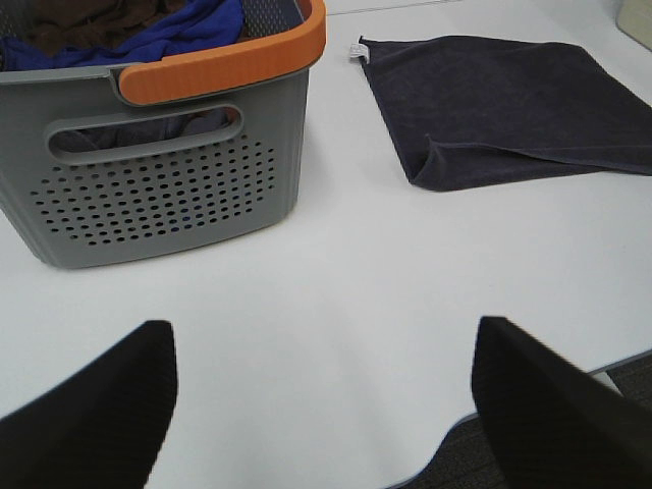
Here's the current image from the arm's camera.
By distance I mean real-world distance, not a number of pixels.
> Say how far the point at [612, 262] is from the point at [367, 117]. Use a full sentence.
The point at [367, 117] lies at a distance from the point at [612, 262] of about 11.4 inches.
> Say how far the point at [307, 435] is from the point at [443, 157]. Use a full sentence.
The point at [443, 157] lies at a distance from the point at [307, 435] of about 11.9 inches.
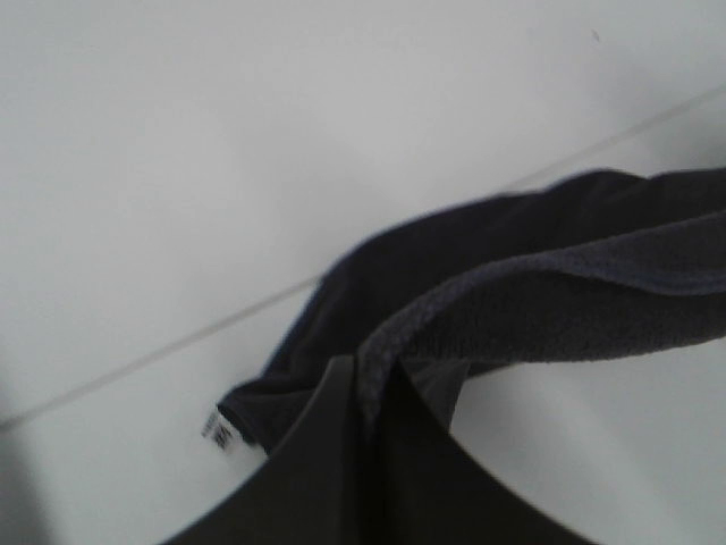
> Say how far the point at [349, 369] is from the point at [263, 343]. Use a full sentence.
The point at [263, 343] lies at a distance from the point at [349, 369] of about 9.2 inches.
> Say how far the point at [413, 84] is from the point at [81, 240]. Use a full sentence.
The point at [81, 240] lies at a distance from the point at [413, 84] of about 10.3 inches.
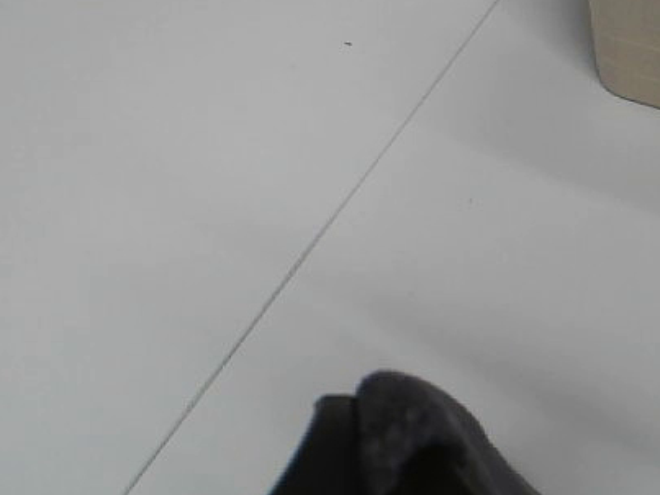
> Say how far the point at [248, 171] is from the point at [565, 249]. Use a full sentence.
The point at [565, 249] lies at a distance from the point at [248, 171] of about 10.4 inches.
> Say how far the point at [20, 445] is from the point at [650, 110]. Use a full sentence.
The point at [650, 110] lies at a distance from the point at [20, 445] of about 20.5 inches.
